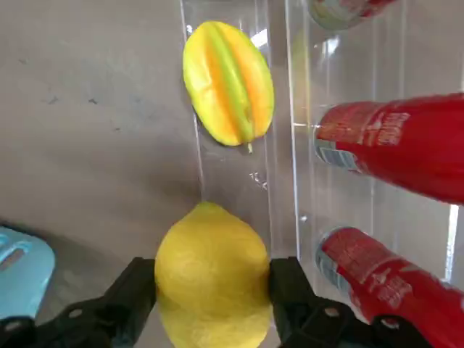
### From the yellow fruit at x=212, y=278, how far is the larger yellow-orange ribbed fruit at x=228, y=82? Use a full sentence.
In the real scene, the yellow fruit at x=212, y=278 and the larger yellow-orange ribbed fruit at x=228, y=82 are separated by 15.2 cm, point to point.

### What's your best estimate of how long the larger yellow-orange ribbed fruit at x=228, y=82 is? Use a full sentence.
The longest measurement of the larger yellow-orange ribbed fruit at x=228, y=82 is around 10.2 cm.

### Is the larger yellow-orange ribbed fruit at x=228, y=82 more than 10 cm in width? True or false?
False

